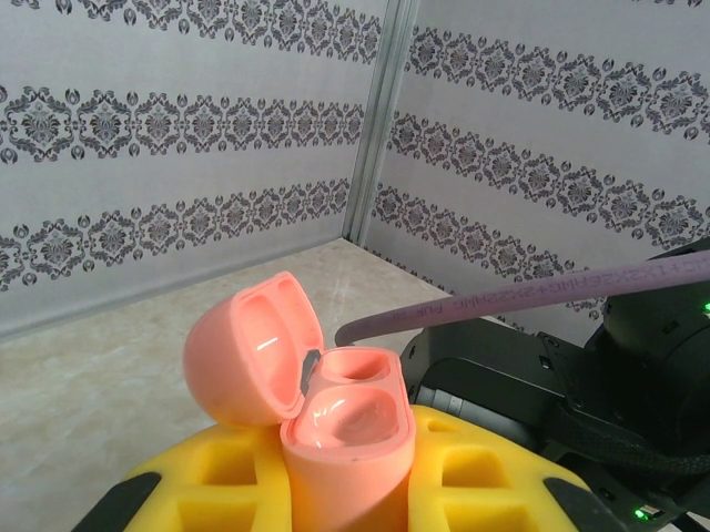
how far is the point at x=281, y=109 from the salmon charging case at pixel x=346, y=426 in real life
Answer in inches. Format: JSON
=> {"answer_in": 24.4}
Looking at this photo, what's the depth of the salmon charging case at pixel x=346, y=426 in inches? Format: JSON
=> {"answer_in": 2.9}
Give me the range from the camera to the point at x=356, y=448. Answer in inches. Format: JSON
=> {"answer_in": 2.5}
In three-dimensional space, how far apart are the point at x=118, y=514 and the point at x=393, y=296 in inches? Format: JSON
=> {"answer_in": 24.4}
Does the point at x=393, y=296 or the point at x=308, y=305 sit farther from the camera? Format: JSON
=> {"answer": "point at x=393, y=296"}
